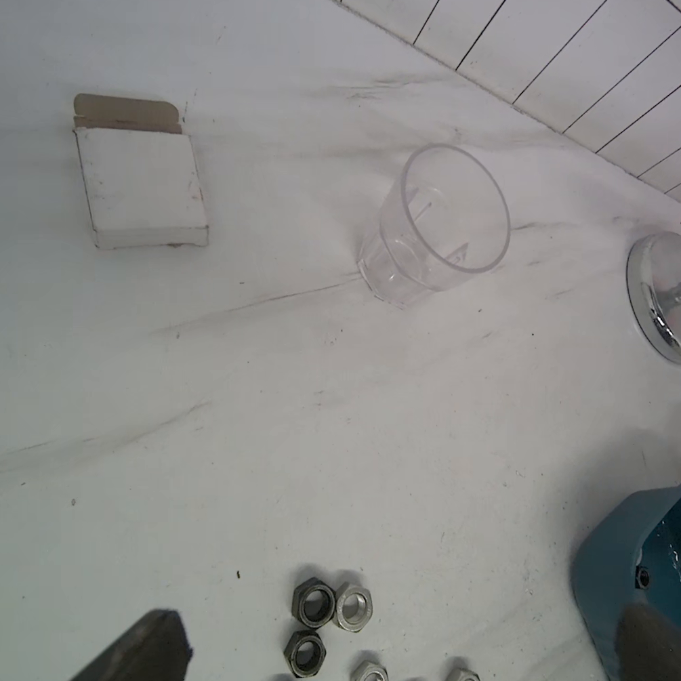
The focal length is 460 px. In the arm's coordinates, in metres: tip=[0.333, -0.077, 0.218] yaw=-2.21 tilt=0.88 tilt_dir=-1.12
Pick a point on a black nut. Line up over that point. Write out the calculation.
Black nut: pixel (303, 650)
Spot straight below the gripper: (212, 552)
Error right in the picture ~ 0.056 m
Error up in the picture ~ -0.054 m
Picture right, in the arm's axes = (cos(yaw), sin(yaw)) = (cos(-2.21), sin(-2.21)) = (-0.597, -0.803)
Picture up, in the arm's axes = (-sin(yaw), cos(yaw)) = (0.803, -0.597)
Move = error right * picture right + error up * picture up = 0.056 * (-0.597, -0.803) + (-0.054) * (0.803, -0.597) = (-0.077, -0.013) m
New position = tip + move = (0.333, -0.077) + (-0.077, -0.013) = (0.256, -0.090) m
Length of the move = sqrt((-0.077)**2 + (-0.013)**2) = 0.078 m
Lined up already (within 0.02 m)? 0.078 >= 0.02, so no
